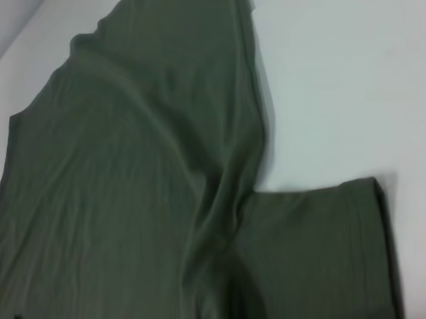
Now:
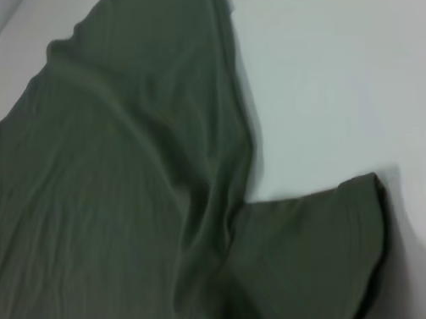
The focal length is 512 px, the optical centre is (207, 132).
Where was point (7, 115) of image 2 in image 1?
[29, 105]
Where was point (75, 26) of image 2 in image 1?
[99, 22]
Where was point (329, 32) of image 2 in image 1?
[342, 31]
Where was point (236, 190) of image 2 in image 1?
[248, 177]
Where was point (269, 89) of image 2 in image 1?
[284, 83]
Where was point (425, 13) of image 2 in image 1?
out of view
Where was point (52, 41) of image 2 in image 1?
[76, 36]
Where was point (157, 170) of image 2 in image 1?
[173, 158]
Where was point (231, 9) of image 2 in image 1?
[252, 8]
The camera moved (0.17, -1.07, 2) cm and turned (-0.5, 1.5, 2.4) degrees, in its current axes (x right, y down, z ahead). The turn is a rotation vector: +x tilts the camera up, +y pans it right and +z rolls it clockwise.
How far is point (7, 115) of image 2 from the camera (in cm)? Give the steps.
In image 1: (29, 105)
Lens distortion: small
With the camera's turn undone = (29, 105) rotated by (0.5, -1.5, -2.4) degrees = (13, 108)
Disparity in y = 108 - 115 = -7 px, too small to triangulate
Estimated depth ≈ 82.8 cm
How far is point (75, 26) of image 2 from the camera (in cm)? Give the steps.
In image 1: (99, 22)
Lens distortion: small
With the camera's turn undone = (99, 22) rotated by (0.5, -1.5, -2.4) degrees = (80, 22)
Disparity in x = 80 - 75 = 5 px, too small to triangulate
Estimated depth ≈ 72.3 cm
